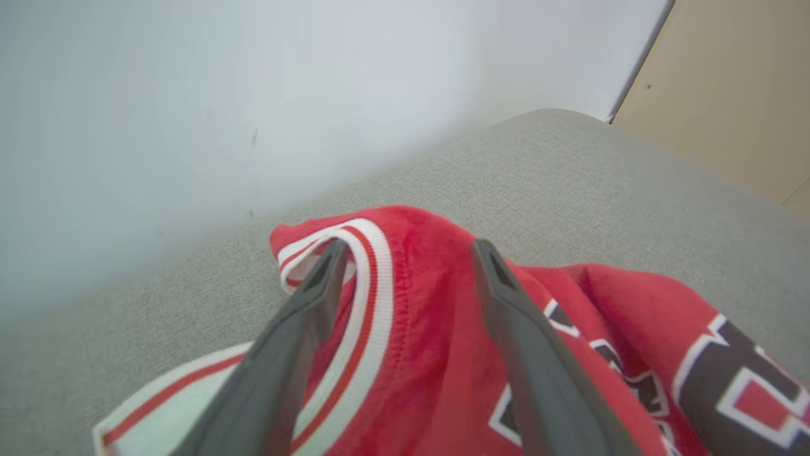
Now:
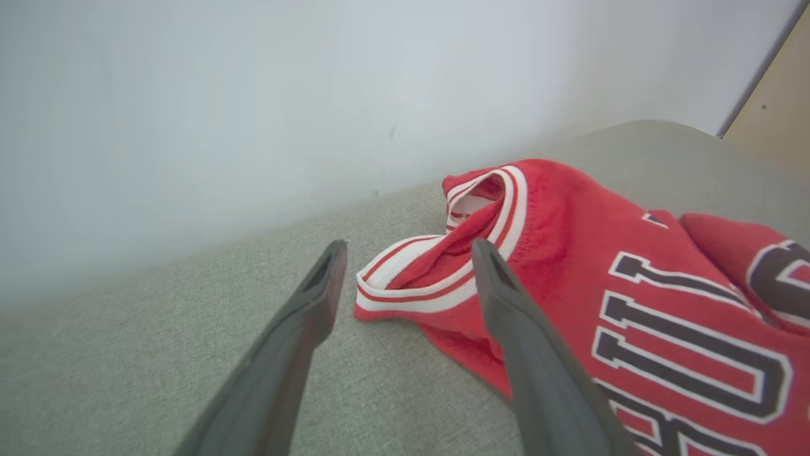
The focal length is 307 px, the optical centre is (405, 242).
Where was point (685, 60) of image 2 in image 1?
[576, 50]
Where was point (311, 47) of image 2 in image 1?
[98, 39]
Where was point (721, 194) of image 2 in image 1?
[617, 194]
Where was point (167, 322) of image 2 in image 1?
out of view
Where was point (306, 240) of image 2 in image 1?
[93, 330]
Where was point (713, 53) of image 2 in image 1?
[602, 42]
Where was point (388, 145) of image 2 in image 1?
[252, 159]
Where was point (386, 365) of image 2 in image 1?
out of view
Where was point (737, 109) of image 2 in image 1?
[625, 95]
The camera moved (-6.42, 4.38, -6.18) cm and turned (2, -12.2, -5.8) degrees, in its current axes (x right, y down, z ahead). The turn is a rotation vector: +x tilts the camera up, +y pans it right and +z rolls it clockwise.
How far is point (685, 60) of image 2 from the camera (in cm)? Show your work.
Same point in image 1: (576, 50)
Lens distortion: too large to triangulate
Depth ≈ 60.9 cm
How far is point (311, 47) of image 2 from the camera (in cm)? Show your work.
Same point in image 1: (98, 39)
Lens distortion: too large to triangulate
Depth ≈ 32.3 cm
